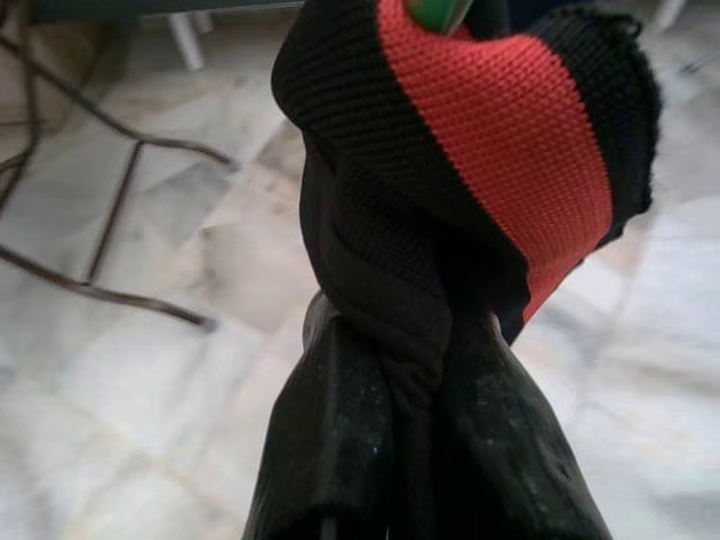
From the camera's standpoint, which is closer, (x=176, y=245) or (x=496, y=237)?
(x=496, y=237)

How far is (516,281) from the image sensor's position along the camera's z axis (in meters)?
0.071

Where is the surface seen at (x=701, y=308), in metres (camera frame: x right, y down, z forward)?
(0.646, 0.078, 0.864)

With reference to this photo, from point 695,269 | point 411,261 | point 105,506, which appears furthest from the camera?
point 695,269

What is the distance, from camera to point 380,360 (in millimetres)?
62

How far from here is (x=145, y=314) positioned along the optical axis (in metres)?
0.873

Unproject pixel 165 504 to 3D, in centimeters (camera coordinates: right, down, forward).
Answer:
(-31.7, 37.7, 71.7)

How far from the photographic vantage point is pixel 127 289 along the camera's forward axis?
2.942ft

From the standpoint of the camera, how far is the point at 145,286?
89.9cm

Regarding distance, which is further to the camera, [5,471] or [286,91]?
[5,471]

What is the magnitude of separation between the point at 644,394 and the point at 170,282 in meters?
0.906

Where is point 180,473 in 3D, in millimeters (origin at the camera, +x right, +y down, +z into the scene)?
(-301, 335, 736)

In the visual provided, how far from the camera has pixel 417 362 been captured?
6.0cm

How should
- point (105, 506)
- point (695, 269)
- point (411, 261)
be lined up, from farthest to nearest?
point (695, 269) > point (105, 506) > point (411, 261)

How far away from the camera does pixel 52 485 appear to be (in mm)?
743

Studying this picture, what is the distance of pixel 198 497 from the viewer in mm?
718

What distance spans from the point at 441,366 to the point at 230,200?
3.419 feet

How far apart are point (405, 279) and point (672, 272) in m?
1.042

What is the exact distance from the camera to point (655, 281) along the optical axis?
0.896 m

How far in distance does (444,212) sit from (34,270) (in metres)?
0.839

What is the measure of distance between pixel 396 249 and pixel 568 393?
0.837m

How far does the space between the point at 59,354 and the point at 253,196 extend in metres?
0.498

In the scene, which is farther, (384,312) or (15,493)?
(15,493)
